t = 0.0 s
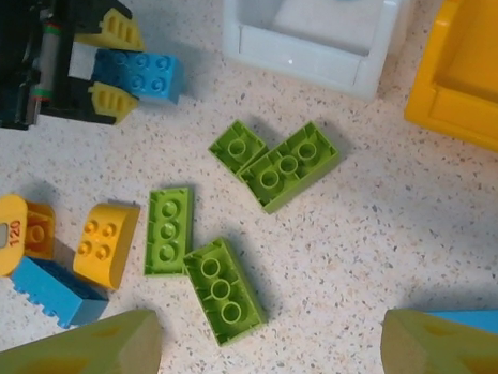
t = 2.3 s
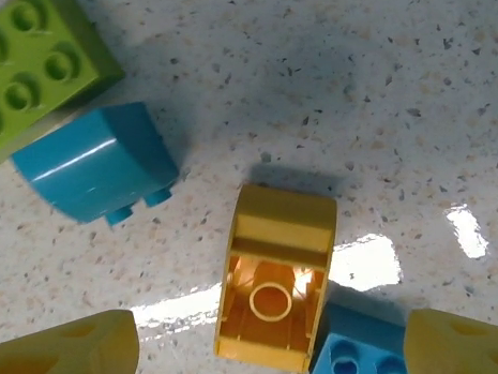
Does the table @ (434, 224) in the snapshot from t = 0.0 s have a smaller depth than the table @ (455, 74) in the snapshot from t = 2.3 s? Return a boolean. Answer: false
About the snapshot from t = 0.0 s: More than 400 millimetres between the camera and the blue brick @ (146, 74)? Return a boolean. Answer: false
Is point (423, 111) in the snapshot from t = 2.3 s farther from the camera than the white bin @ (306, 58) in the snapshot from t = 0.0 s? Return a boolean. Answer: false
